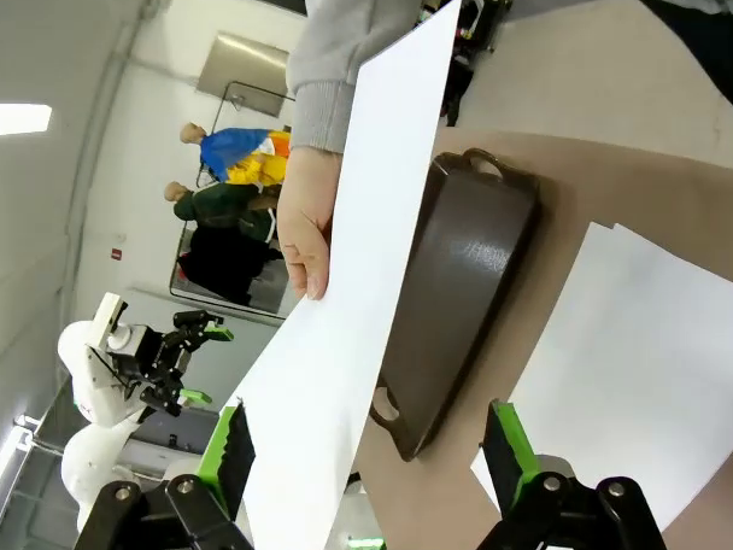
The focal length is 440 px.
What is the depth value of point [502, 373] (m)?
0.45
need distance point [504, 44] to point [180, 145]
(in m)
2.94
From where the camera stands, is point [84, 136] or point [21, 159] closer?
point [21, 159]
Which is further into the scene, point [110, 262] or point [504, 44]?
point [110, 262]
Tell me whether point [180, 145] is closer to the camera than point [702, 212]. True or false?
False.
